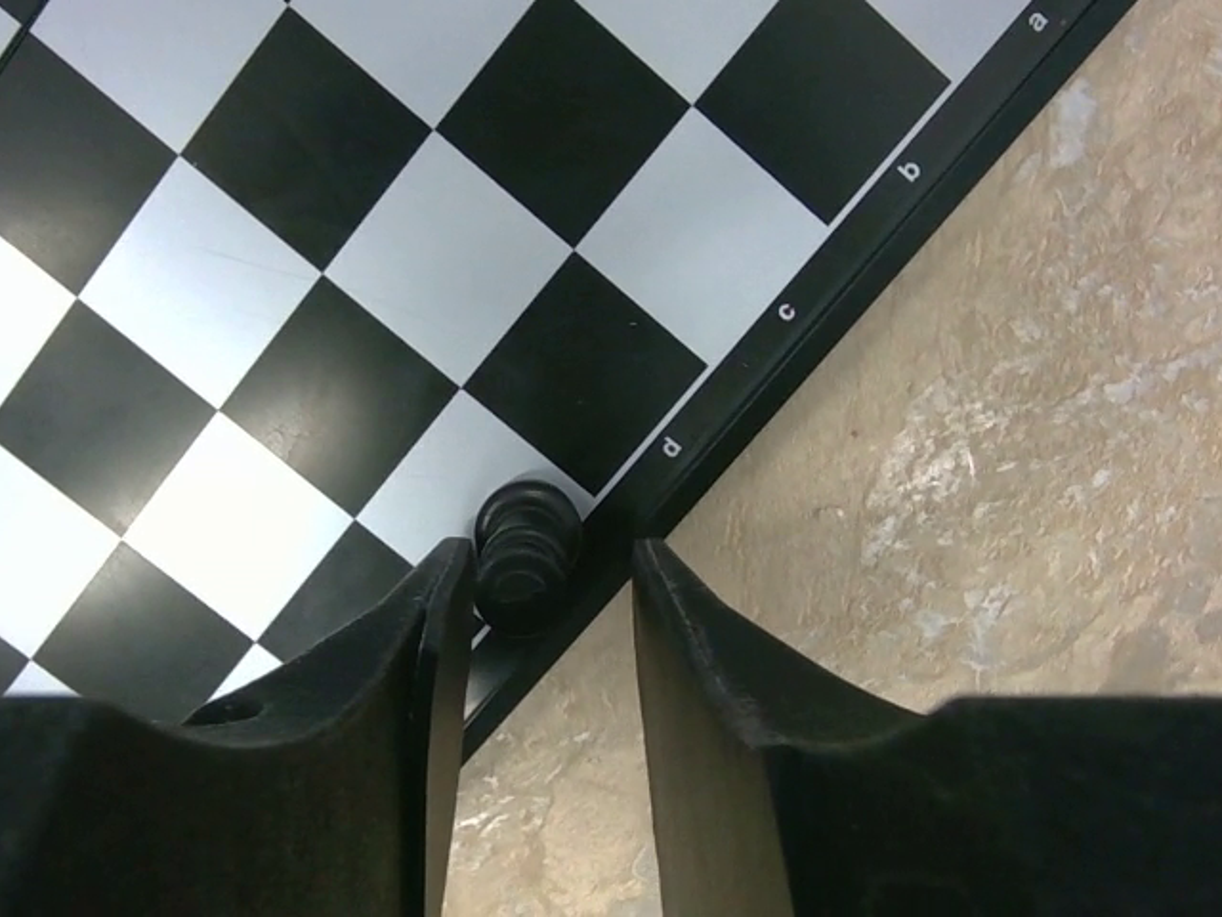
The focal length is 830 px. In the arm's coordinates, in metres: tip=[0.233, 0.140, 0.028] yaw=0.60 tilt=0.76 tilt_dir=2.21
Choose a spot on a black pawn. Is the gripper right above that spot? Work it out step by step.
Black pawn: at (526, 530)
Going straight down, the gripper lands at: (552, 556)
Error right in the image ~ -0.004 m
Error up in the image ~ 0.006 m
Image right, in the arm's axes = (cos(yaw), sin(yaw)) = (cos(0.60), sin(0.60)) = (0.825, 0.565)
Image up, in the arm's axes = (-sin(yaw), cos(yaw)) = (-0.565, 0.825)
Move = error right * image right + error up * image up = -0.004 * (0.825, 0.565) + 0.006 * (-0.565, 0.825) = (-0.007, 0.003) m
New position = tip + move = (0.233, 0.140) + (-0.007, 0.003) = (0.226, 0.143) m
Distance to move = sqrt((-0.007)**2 + 0.003**2) = 0.008 m
Lined up (within 0.02 m)? 0.008 < 0.02, so yes
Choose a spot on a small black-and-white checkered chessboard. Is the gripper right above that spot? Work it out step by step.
Small black-and-white checkered chessboard: at (329, 258)
Going straight down, the gripper lands at: (552, 556)
Error right in the image ~ -0.039 m
Error up in the image ~ 0.052 m
Image right, in the arm's axes = (cos(yaw), sin(yaw)) = (cos(0.60), sin(0.60)) = (0.825, 0.565)
Image up, in the arm's axes = (-sin(yaw), cos(yaw)) = (-0.565, 0.825)
Move = error right * image right + error up * image up = -0.039 * (0.825, 0.565) + 0.052 * (-0.565, 0.825) = (-0.062, 0.021) m
New position = tip + move = (0.233, 0.140) + (-0.062, 0.021) = (0.171, 0.161) m
Distance to move = sqrt((-0.062)**2 + 0.021**2) = 0.065 m
Lined up (within 0.02 m)? 0.065 >= 0.02, so no
